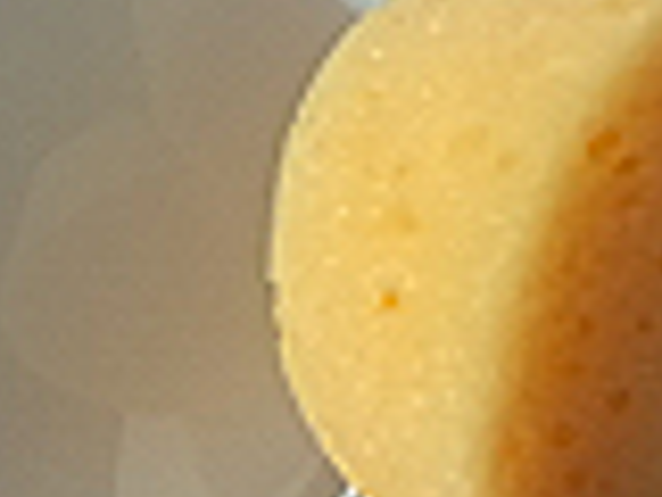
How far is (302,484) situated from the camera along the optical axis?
0.846ft

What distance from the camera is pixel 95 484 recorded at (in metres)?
0.234

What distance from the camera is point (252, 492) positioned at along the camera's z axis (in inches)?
9.95

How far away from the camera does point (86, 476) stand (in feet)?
0.760

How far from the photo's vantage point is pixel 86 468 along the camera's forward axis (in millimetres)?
231

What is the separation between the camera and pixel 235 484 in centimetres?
24.9

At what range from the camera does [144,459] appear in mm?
236
